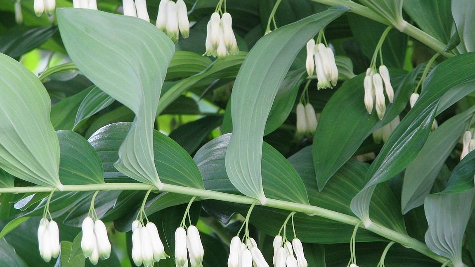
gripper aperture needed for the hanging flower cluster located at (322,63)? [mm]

18 millimeters

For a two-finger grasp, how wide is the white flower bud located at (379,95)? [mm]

6 millimeters

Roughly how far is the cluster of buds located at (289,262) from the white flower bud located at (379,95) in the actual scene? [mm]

117 millimeters

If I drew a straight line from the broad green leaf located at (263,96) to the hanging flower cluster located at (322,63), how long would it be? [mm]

73 millimeters

